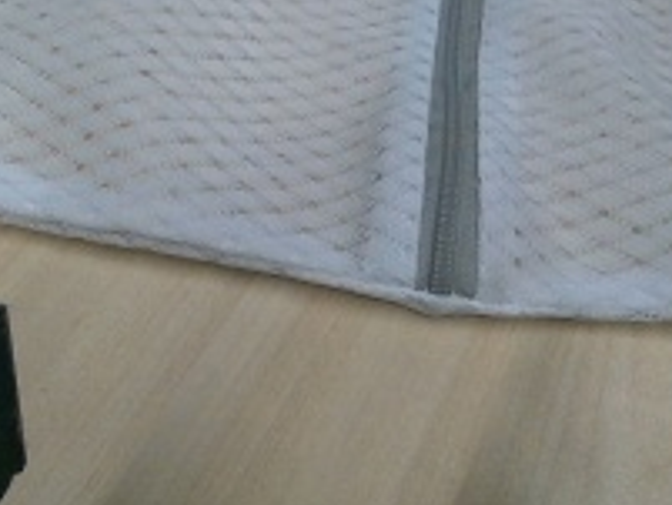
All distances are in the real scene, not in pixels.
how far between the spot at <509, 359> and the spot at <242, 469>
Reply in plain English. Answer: Close to 2.1 inches.
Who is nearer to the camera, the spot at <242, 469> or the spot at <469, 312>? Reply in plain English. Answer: The spot at <242, 469> is closer to the camera.
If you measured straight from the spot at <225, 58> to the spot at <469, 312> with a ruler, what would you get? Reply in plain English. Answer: I'd say 3.2 inches.
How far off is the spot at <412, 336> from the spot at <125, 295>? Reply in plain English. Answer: approx 2.1 inches
